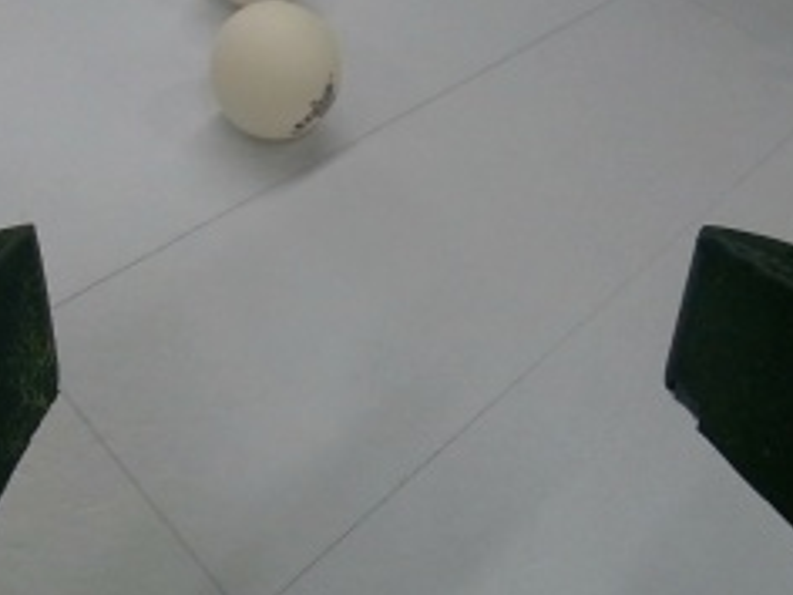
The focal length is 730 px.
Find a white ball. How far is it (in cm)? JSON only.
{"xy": [277, 48], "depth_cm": 20.7}
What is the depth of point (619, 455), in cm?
17.8
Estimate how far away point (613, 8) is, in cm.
30.4
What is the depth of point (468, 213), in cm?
22.2
